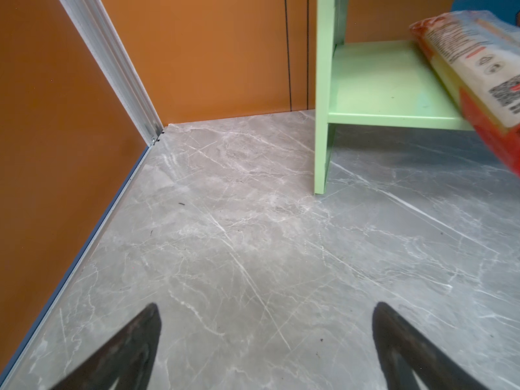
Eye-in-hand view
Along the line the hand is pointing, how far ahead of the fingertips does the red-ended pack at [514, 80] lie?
Approx. 10.6 centimeters.
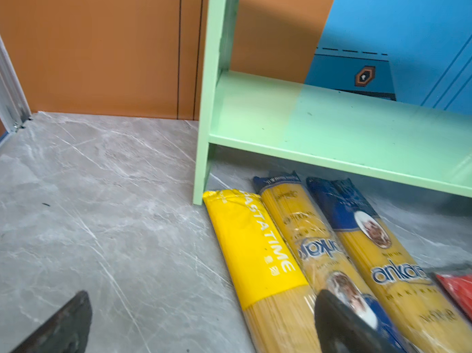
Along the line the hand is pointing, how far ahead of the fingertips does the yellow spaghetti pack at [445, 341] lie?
Approx. 6.4 centimeters.
